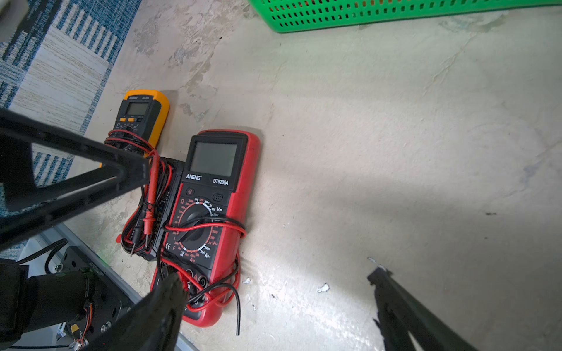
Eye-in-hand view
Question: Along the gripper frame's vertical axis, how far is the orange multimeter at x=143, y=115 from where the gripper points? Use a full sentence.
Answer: The up/down offset of the orange multimeter at x=143, y=115 from the tool axis, in the gripper frame, is 0.027m up.

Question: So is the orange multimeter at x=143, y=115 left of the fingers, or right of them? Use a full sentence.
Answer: For alignment with the orange multimeter at x=143, y=115, the direction of travel is left.

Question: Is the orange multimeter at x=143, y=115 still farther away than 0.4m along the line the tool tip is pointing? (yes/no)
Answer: No.

